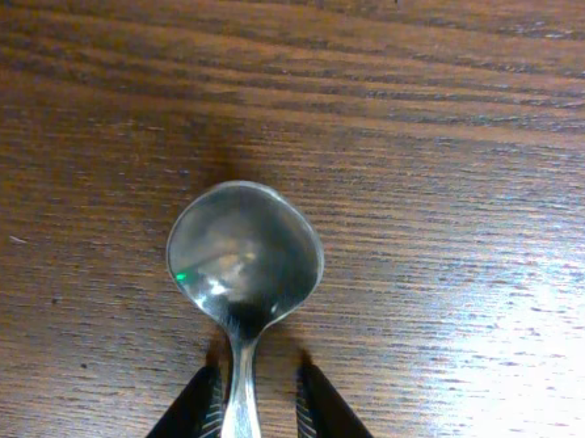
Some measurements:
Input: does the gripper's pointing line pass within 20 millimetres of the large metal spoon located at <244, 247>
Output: no
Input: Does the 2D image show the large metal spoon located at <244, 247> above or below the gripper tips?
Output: above
